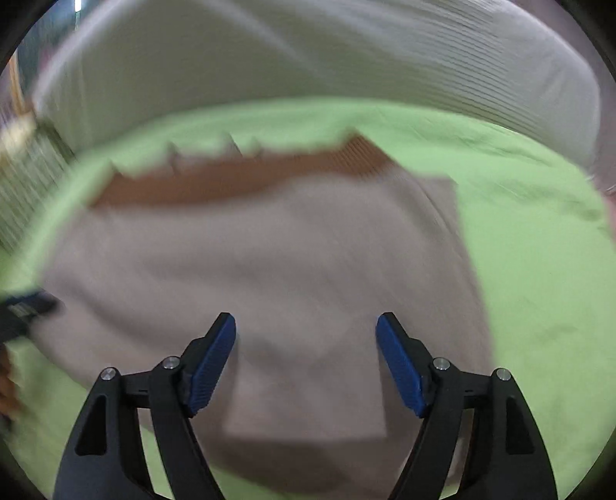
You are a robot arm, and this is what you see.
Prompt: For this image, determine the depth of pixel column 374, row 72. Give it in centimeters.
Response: 23.0

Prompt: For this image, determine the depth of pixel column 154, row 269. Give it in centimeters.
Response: 15.2

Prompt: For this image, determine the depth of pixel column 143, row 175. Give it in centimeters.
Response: 23.2

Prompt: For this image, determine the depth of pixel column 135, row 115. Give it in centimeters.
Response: 27.0

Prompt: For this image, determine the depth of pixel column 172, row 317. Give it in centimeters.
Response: 13.4

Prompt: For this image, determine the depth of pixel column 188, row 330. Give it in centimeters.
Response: 13.1

